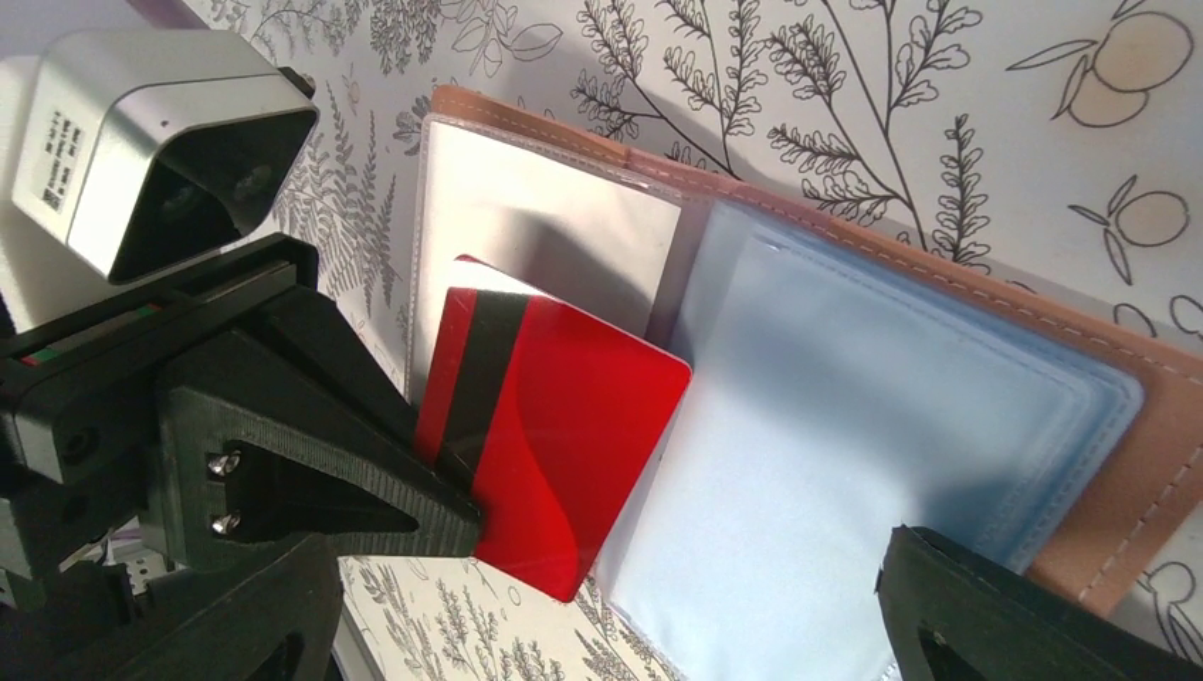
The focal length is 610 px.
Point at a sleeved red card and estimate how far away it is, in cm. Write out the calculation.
Location: (553, 390)
Edges: (427, 383), (633, 486)
Size in pixels = sqrt((633 - 427)^2 + (486 - 383)^2) = 230 px
Physical size: about 5.5 cm
Distance = focal length * physical size / size in pixels = 610 * 5.5 / 230 = 14.6 cm
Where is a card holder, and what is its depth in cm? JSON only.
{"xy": [883, 412], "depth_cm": 9.5}
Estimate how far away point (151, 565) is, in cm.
36.5
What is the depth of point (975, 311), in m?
0.09
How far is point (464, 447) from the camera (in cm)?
15.0
